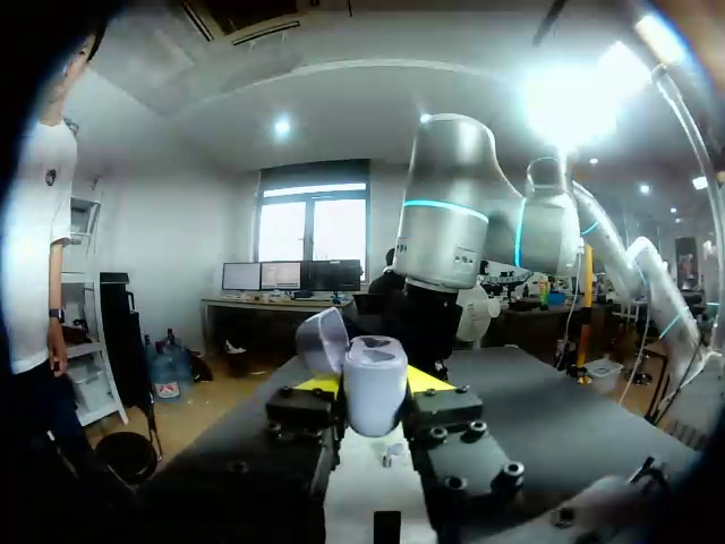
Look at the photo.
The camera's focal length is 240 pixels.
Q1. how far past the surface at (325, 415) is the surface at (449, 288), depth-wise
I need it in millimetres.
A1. 160

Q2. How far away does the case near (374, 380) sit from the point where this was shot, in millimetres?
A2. 85

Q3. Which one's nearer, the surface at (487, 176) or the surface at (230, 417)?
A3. surface at (487, 176)

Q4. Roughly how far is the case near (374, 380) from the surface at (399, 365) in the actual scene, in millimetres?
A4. 11

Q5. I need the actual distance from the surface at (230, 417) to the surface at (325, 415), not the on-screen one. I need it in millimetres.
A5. 354

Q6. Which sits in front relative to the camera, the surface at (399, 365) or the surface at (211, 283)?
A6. surface at (399, 365)

